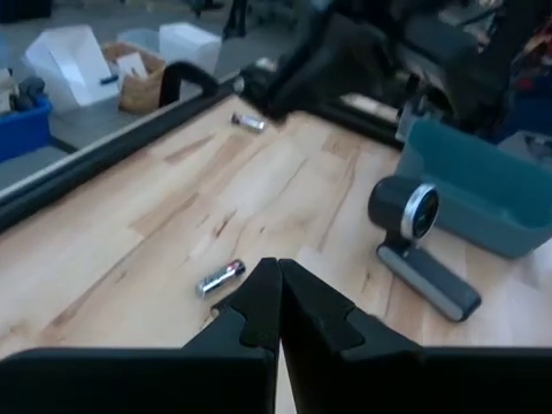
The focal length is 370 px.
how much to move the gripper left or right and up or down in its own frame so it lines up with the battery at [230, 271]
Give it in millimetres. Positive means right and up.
(-22, -106)

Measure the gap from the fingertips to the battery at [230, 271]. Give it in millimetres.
219

